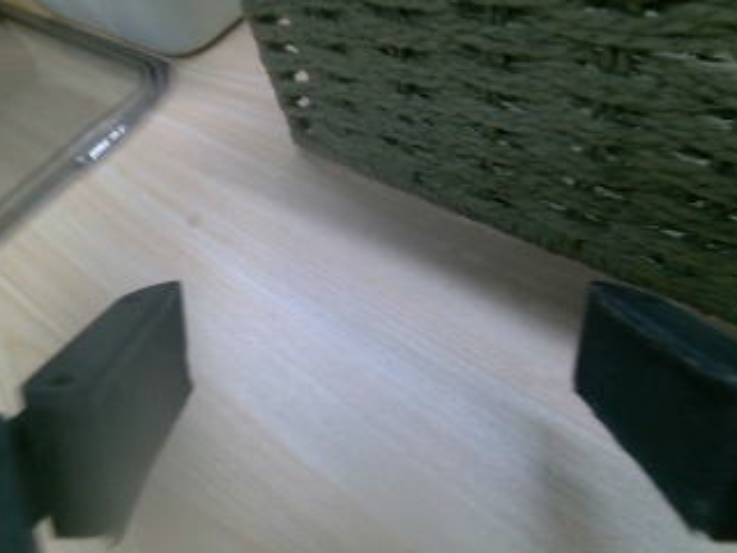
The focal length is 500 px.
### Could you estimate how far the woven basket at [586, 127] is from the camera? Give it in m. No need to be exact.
0.12 m, roughly.

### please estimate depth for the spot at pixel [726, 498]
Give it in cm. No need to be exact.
The camera is 7 cm from the spot at pixel [726, 498].

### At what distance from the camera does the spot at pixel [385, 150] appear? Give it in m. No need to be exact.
That's 0.17 m.

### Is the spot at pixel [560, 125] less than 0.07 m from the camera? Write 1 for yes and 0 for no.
0

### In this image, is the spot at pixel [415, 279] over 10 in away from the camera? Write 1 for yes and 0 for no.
0

